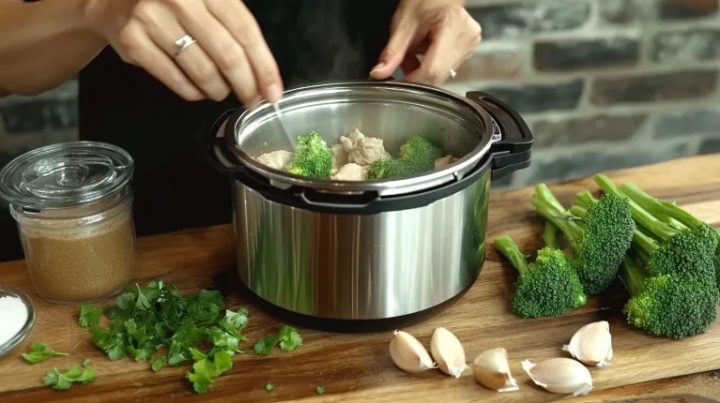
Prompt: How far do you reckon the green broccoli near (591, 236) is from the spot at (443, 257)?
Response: roughly 13.9 centimeters

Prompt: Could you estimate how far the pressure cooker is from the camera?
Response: roughly 84.8 centimeters

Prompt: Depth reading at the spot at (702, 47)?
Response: roughly 146.4 centimeters

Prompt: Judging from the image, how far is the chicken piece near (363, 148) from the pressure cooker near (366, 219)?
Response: roughly 14.2 centimeters

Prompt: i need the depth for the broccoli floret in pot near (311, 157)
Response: roughly 94.5 centimeters

